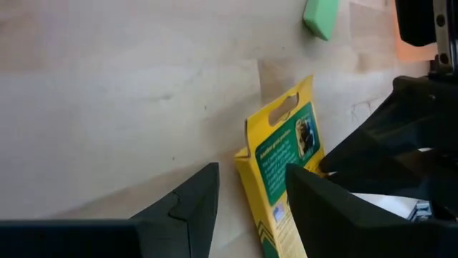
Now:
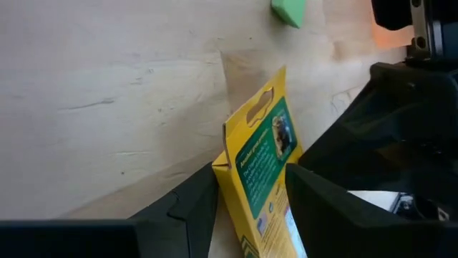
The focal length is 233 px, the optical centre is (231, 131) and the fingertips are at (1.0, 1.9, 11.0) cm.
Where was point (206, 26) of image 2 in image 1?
[247, 36]
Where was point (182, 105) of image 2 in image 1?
[223, 104]
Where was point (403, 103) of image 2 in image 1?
[425, 115]
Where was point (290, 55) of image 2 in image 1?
[317, 65]
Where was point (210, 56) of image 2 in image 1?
[248, 62]
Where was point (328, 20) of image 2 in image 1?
[355, 33]
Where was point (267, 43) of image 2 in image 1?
[297, 53]
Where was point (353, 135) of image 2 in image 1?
[374, 141]
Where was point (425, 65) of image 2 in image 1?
[447, 79]
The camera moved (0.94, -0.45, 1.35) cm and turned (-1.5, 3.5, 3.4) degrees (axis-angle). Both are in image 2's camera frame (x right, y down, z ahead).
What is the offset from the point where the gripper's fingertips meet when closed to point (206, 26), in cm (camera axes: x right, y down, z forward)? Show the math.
Match in image 1: (247, 36)
Lens distortion: small
With the camera's turn undone = (247, 36) rotated by (1.5, -3.5, -3.4) degrees = (227, 29)
Shift in x = 227 − 206 = 21 px
Pixels from centre = 227 − 231 = -4 px
Depth = (focal length × move right − pixels from centre × move ahead) / shift = (233 × 0.94 − (-4) × 1.35) / 21 = (219.02 − (-5.4)) / 21 = 224.42 / 21 = 10.7 cm
Right of the camera = (x − centre x) × depth / focal length = (206 − 231) × 10.7 / 233 = -1.1 cm
Down from the camera = (y − centre y) × depth / focal length = (26 − 131) × 10.7 / 233 = -4.8 cm
From the fingertips = (right, down, depth) − fingertips = (-1.1, -4.8, 10.7) − (1.0, 1.9, 11.0) = (-2.1, -6.7, -0.3) cm
Between the fingers? no
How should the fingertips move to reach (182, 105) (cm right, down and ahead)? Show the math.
Match in image 1: (223, 104)
Lens distortion: small
With the camera's turn undone = (223, 104) rotated by (1.5, -3.5, -3.4) degrees = (207, 99)
Shift in x = 207 − 182 = 25 px
Pixels from centre = 207 − 231 = -24 px
Depth = (focal length × move right − pixels from centre × move ahead) / shift = (233 × 0.94 − (-24) × 1.35) / 25 = (219.02 − (-32.4)) / 25 = 251.42 / 25 = 10.1 cm
Right of the camera = (x − centre x) × depth / focal length = (182 − 231) × 10.1 / 233 = -2.1 cm
Down from the camera = (y − centre y) × depth / focal length = (105 − 131) × 10.1 / 233 = -1.1 cm
From the fingertips = (right, down, depth) − fingertips = (-2.1, -1.1, 10.1) − (1.0, 1.9, 11.0) = (-3.1, -3.0, -0.9) cm
Between the fingers? no
